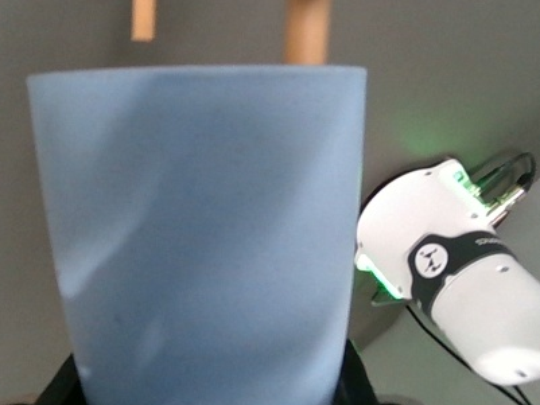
which is deeper point 400,221 or the cup at 205,279
Answer in a sentence. Of point 400,221 and the cup at 205,279, the one with the larger depth is point 400,221.
Range to point 58,144? Roughly is fine. Tell me briefly. The camera depth at point 58,144 is 4 inches.
Measure the straight-line distance from point 58,144 to point 249,310. Roughly is fine. Answer in a sentence. The direct distance between point 58,144 and point 249,310 works out to 2 inches.
Which of these two is further from the camera: point 138,175, point 195,370? Answer in a sentence. Out of point 138,175 and point 195,370, the one further from the camera is point 195,370.
Where along the depth axis is point 213,273, counting from the camera? Roughly is fine. Tell me briefly. Point 213,273 appears at a camera distance of 4 inches.
dist point 138,175 to the cup at 205,279? Roughly is fine. Tell me briefly. From point 138,175 to the cup at 205,279 it is 1 inch.
